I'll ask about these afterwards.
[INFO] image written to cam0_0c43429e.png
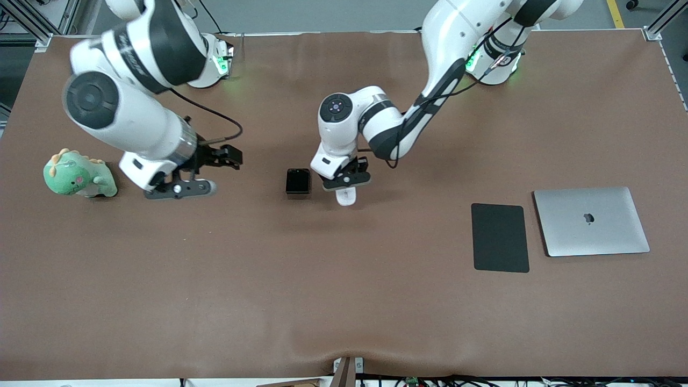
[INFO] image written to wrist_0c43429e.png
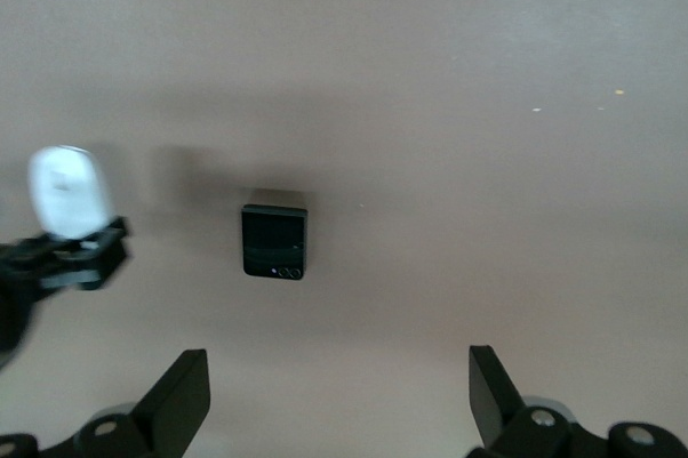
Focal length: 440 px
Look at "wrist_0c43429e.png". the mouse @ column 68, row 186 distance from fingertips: 14.0 inches
